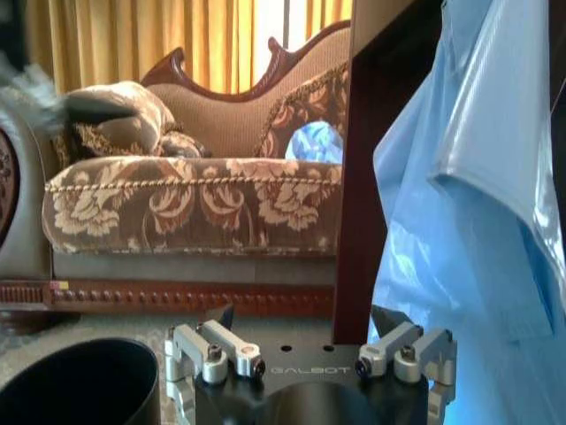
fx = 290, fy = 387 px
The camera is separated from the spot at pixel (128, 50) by 2.287 m.
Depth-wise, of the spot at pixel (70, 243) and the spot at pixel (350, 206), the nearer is the spot at pixel (350, 206).
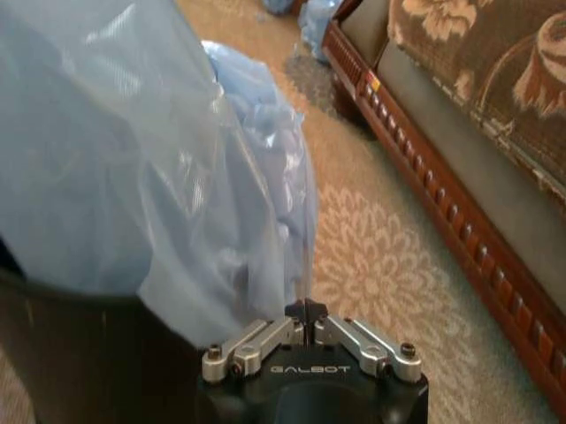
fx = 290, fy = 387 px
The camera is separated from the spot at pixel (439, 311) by 0.586 m.
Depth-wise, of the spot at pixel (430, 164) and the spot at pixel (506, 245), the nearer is the spot at pixel (506, 245).
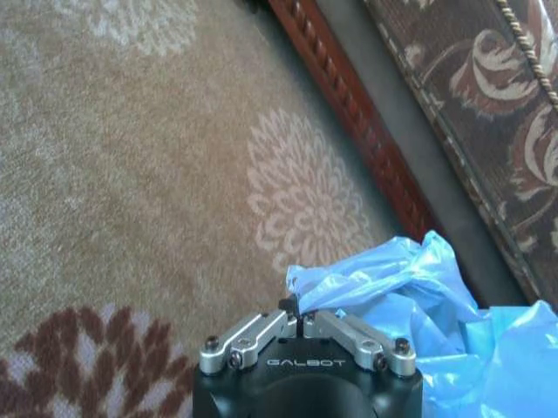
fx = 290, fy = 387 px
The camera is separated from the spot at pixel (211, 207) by 0.456 m.
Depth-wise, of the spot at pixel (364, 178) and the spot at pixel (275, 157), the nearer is the spot at pixel (275, 157).
